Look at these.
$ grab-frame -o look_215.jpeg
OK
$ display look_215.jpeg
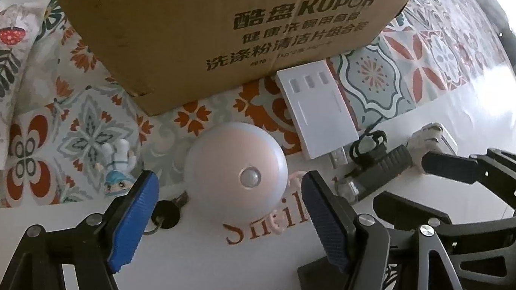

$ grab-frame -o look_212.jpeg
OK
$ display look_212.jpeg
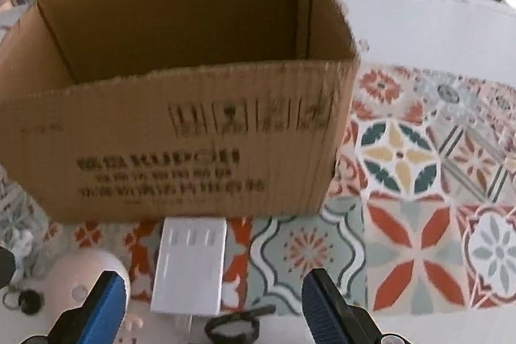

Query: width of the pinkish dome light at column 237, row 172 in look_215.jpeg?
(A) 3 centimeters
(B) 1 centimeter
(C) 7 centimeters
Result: (C)
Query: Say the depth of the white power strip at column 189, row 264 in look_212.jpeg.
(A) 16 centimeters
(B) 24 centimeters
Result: (B)
